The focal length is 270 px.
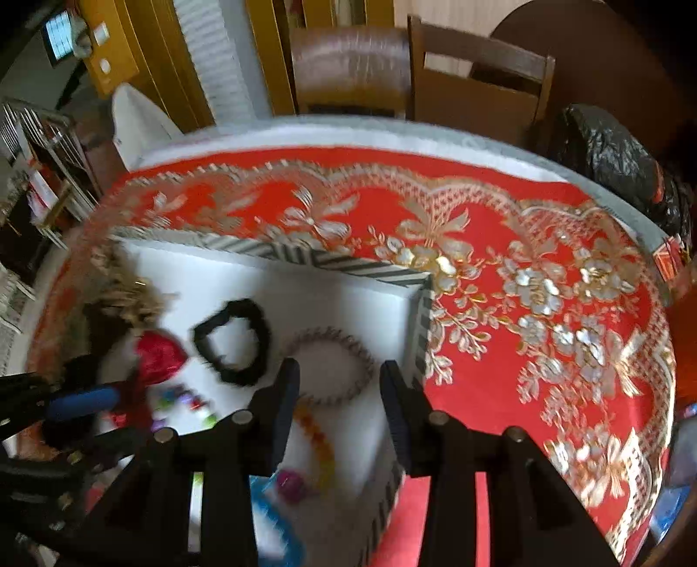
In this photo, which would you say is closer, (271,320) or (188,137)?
(271,320)

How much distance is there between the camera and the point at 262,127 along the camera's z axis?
0.346 metres

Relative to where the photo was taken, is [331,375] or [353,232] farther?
[353,232]

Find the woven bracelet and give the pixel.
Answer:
[336,367]

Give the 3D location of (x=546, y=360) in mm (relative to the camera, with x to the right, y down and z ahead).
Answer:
(164, 48, 156)

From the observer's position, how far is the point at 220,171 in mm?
297

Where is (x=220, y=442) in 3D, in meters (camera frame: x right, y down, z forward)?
(-0.034, 0.042, 0.064)

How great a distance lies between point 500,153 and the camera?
27.7 centimetres

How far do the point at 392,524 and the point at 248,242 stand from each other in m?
0.217

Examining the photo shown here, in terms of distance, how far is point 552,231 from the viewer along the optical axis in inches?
8.30

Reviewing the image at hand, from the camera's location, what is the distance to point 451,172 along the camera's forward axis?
0.845 feet

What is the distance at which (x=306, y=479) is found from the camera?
5.40 inches

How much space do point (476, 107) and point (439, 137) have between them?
381 mm

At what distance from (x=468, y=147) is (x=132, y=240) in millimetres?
435

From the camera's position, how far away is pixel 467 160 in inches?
10.58

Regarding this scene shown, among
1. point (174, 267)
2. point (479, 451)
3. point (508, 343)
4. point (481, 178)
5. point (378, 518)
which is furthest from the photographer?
point (481, 178)

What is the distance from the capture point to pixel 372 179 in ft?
0.846

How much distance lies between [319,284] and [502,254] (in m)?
0.163
